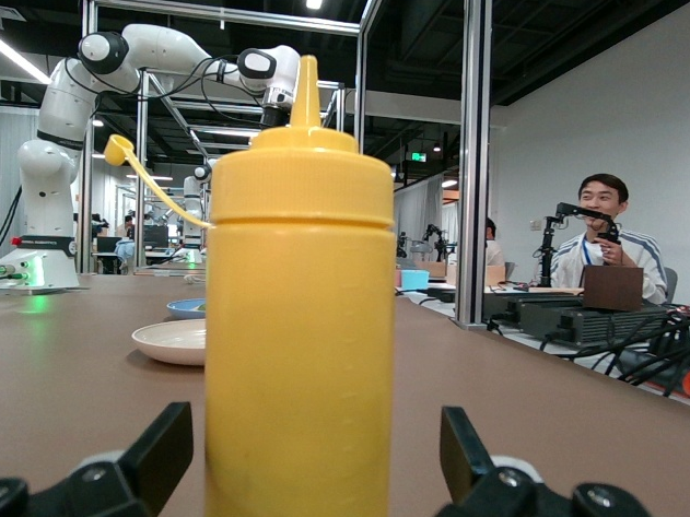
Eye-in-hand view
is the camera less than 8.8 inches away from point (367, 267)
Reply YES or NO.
YES
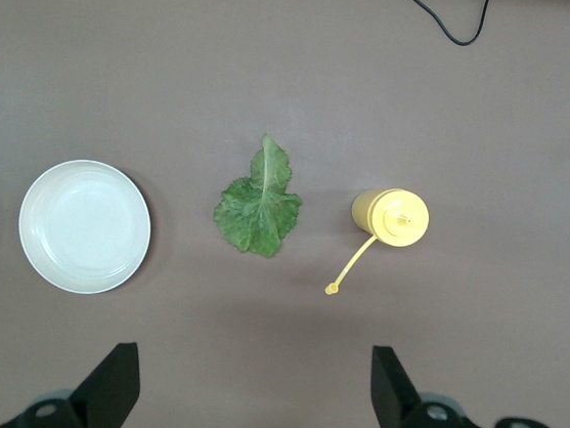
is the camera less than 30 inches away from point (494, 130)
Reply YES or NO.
YES
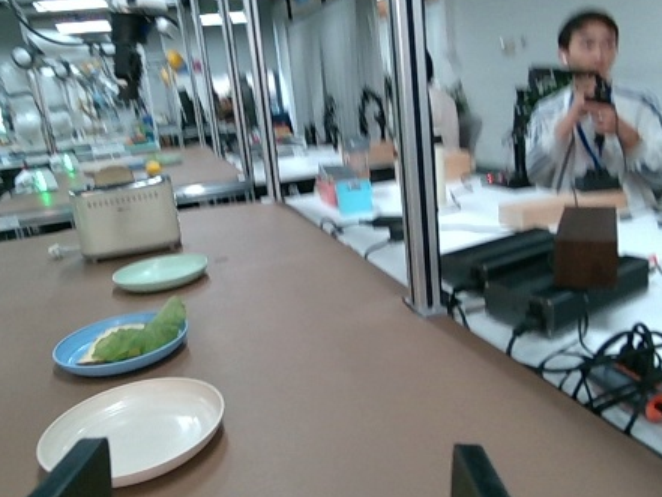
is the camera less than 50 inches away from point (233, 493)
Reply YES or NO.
YES
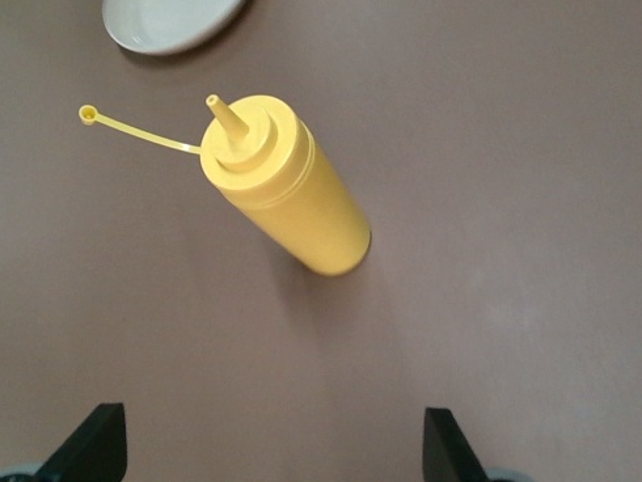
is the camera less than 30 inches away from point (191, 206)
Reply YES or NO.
YES
